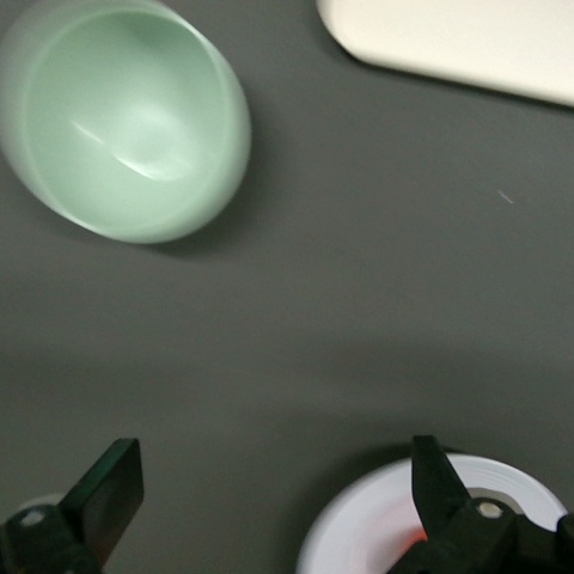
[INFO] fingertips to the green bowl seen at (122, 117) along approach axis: 0.163 metres.
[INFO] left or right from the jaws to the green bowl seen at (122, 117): Left.
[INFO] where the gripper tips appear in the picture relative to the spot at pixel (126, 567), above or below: Above.
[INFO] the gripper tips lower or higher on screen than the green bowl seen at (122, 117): Lower.
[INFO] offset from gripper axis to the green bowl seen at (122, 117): Left 0.115 metres, up 0.167 metres.
